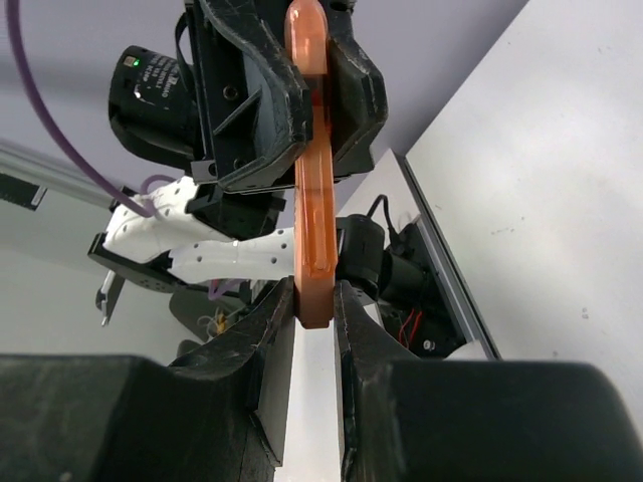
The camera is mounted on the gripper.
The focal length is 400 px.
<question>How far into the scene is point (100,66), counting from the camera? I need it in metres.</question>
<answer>0.552 metres</answer>
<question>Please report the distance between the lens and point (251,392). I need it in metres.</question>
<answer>0.079 metres</answer>
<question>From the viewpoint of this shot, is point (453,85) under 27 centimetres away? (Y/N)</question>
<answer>N</answer>
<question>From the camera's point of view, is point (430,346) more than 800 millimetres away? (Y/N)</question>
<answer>N</answer>
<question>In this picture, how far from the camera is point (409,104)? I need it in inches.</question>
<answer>25.5 inches</answer>
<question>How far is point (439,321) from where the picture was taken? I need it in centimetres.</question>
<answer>43.5 centimetres</answer>
